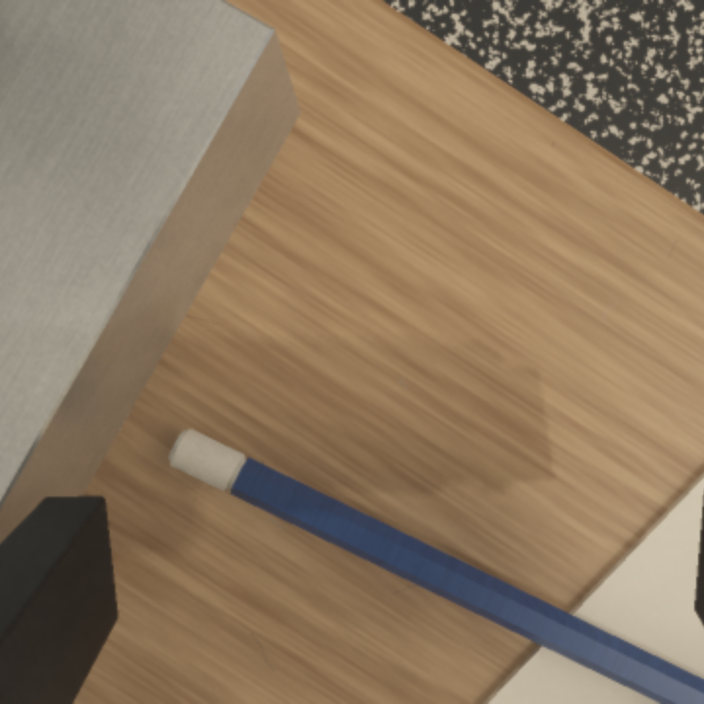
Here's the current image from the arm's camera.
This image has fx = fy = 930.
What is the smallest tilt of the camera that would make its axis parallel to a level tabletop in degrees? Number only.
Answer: 88
